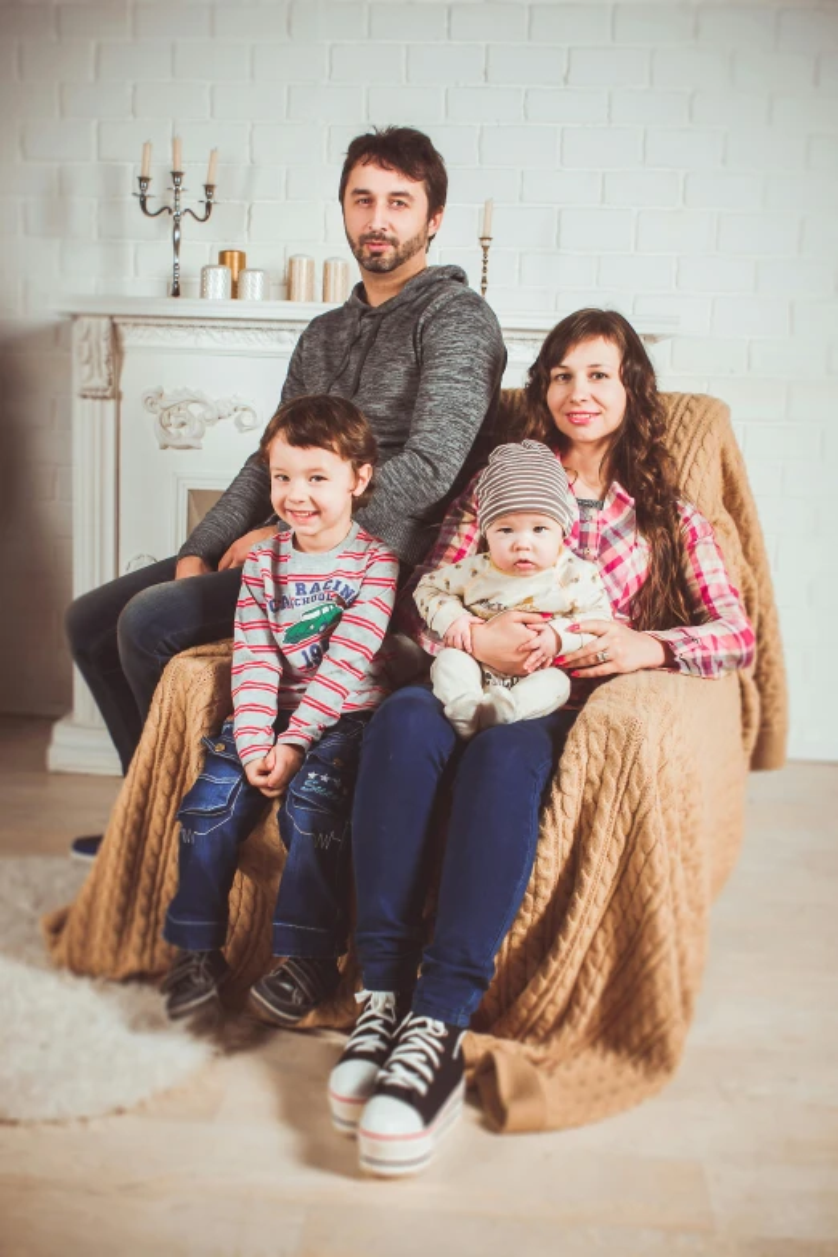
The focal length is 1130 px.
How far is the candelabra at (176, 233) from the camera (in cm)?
279.1
